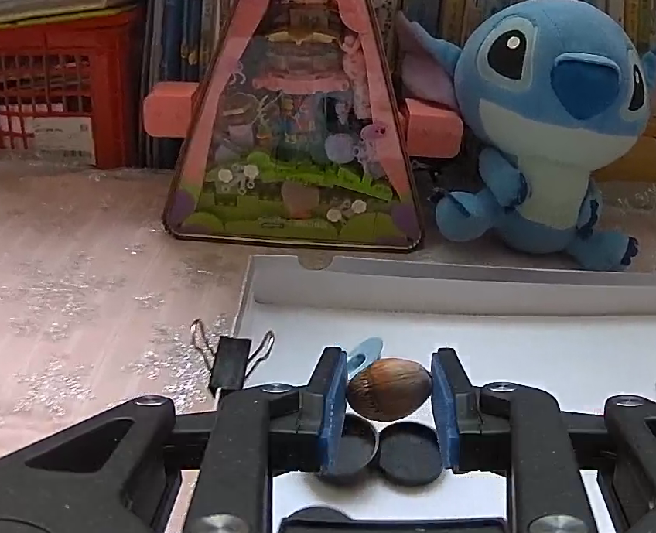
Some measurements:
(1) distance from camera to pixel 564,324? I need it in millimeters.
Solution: 343 mm
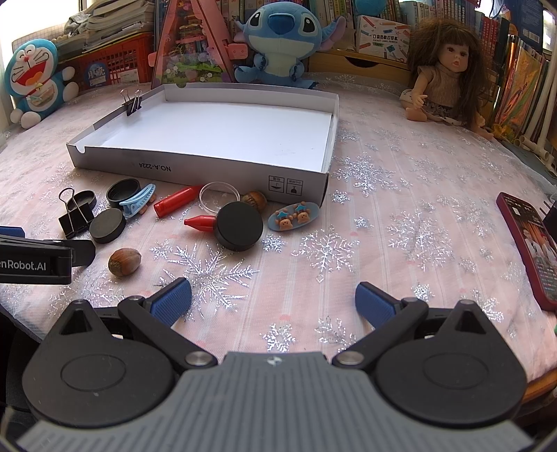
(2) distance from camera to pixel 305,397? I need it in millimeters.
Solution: 44 mm
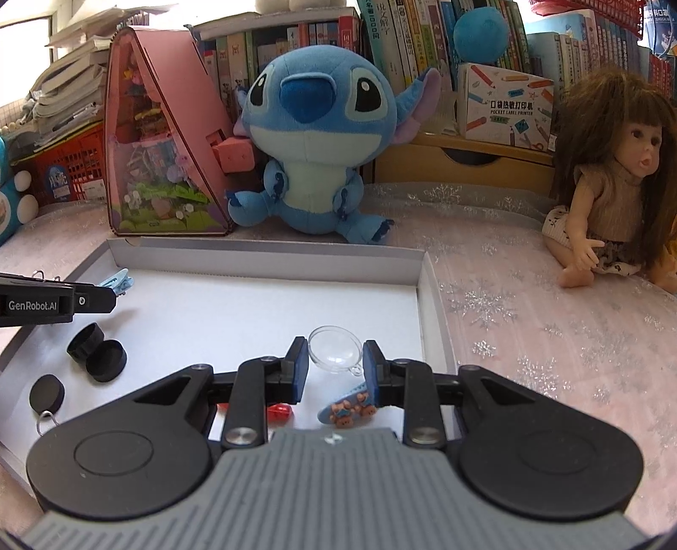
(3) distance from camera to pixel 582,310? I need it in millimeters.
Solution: 211 mm
